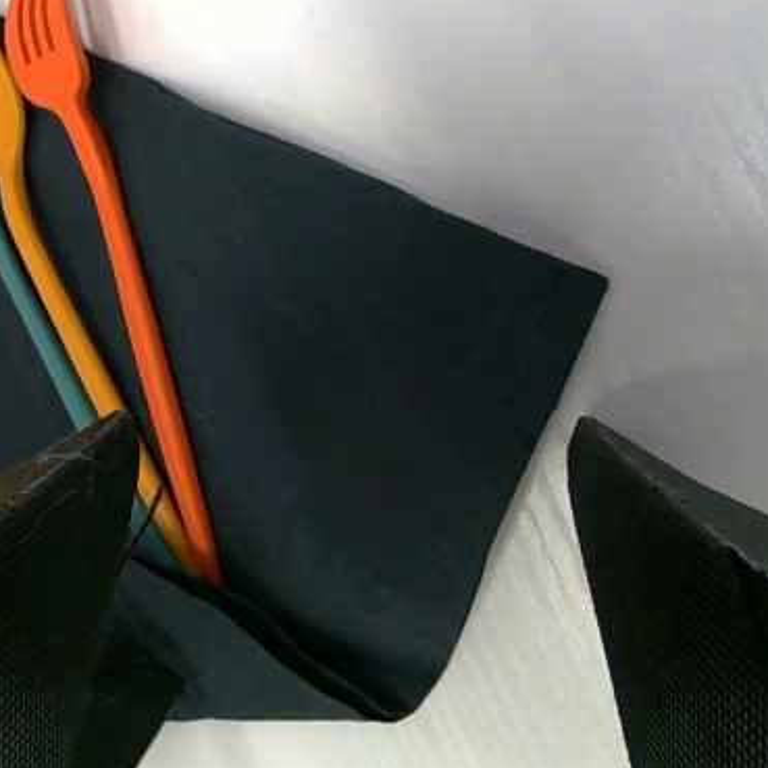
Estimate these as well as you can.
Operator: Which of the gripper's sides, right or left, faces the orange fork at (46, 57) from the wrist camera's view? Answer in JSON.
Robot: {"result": "left"}
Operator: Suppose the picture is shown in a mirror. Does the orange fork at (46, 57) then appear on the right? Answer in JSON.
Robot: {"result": "yes"}
